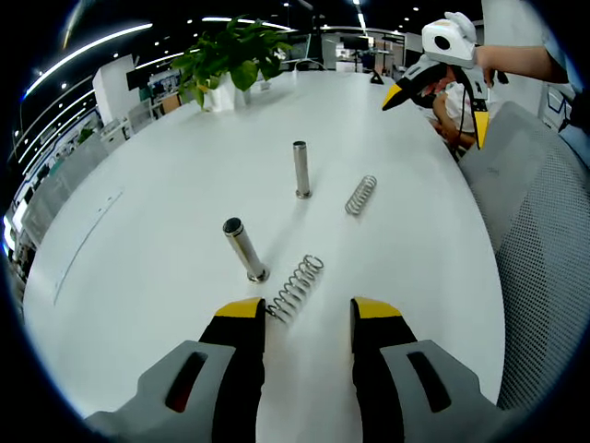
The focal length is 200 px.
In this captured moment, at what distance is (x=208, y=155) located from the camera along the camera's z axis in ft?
0.955

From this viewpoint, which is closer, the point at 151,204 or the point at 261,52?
the point at 151,204

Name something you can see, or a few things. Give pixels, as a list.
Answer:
- grey mesh chair [544,278]

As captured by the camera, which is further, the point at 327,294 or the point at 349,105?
the point at 349,105

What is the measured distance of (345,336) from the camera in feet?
0.343

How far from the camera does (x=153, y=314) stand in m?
0.112

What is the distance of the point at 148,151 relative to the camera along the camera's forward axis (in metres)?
0.377

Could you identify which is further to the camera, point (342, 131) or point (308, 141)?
point (342, 131)

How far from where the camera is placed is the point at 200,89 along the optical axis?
432mm

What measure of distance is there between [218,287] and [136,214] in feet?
0.631

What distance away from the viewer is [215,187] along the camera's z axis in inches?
8.75

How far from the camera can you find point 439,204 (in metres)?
0.178

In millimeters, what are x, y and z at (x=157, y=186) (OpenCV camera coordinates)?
(-231, -45, 244)

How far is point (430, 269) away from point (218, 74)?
59.5cm

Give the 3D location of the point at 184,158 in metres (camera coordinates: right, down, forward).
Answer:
(-0.215, -0.104, 0.299)

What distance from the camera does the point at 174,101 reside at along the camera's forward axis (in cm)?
295.9

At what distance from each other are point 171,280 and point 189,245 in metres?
0.039

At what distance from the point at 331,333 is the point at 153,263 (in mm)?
174
